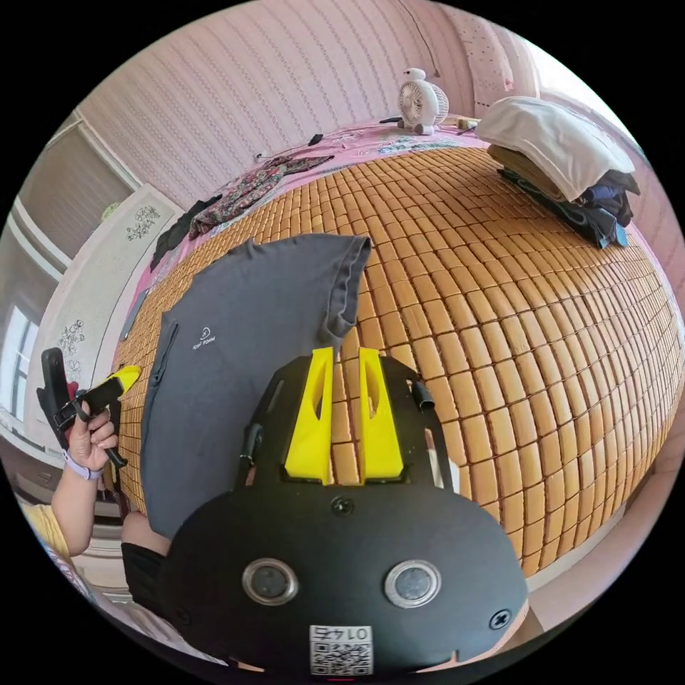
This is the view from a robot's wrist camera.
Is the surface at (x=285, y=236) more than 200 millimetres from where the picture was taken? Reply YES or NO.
YES
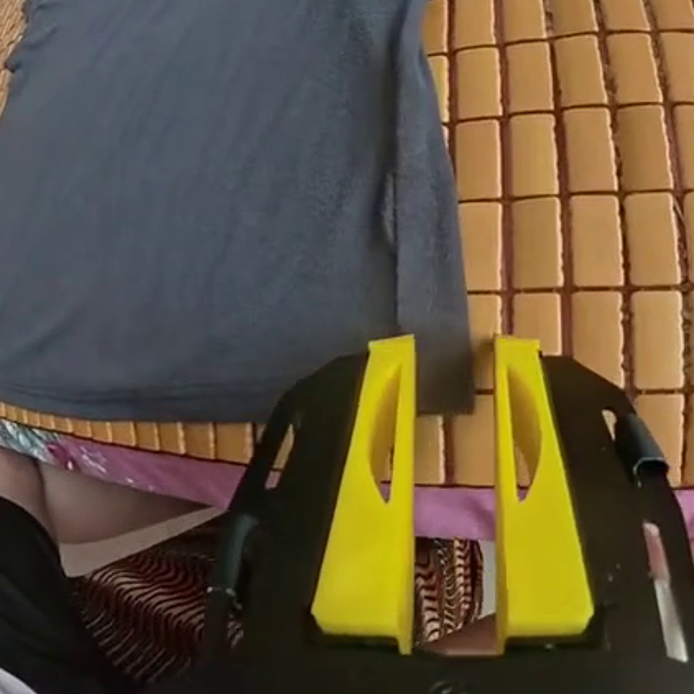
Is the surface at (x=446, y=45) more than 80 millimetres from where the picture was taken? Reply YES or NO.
YES
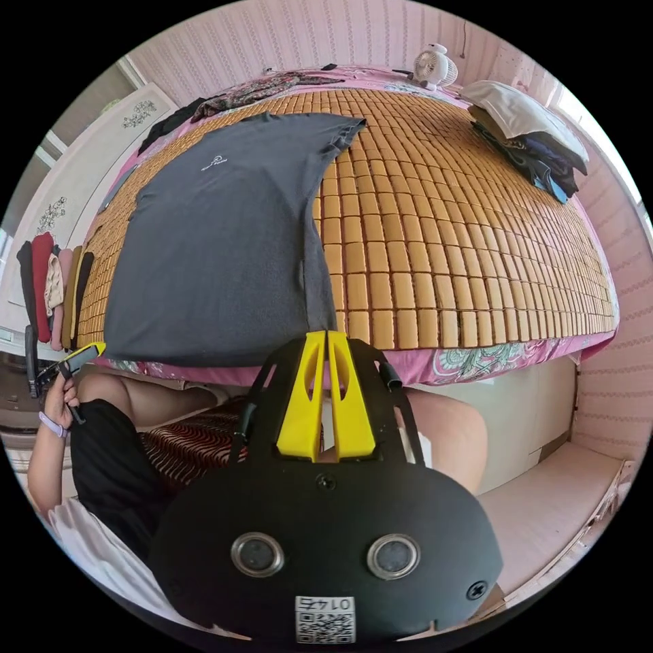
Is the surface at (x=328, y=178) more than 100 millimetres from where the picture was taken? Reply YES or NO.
YES
